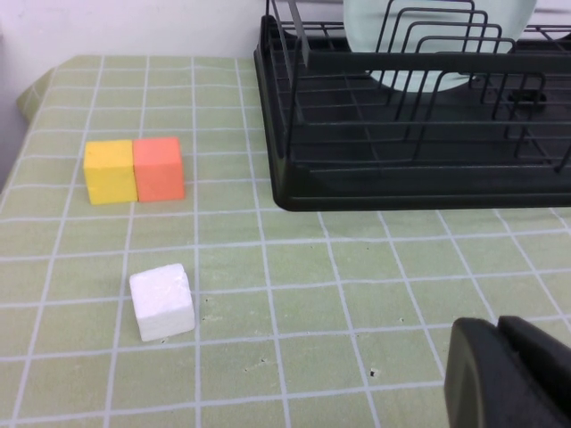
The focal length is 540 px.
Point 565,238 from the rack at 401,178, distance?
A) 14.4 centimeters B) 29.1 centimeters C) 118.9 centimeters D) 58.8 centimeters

A

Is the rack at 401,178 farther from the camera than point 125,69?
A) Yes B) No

B

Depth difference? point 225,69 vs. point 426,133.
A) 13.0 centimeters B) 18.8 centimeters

A

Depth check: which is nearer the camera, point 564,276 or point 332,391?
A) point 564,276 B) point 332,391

B

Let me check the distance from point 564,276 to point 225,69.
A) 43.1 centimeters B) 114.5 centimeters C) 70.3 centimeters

A

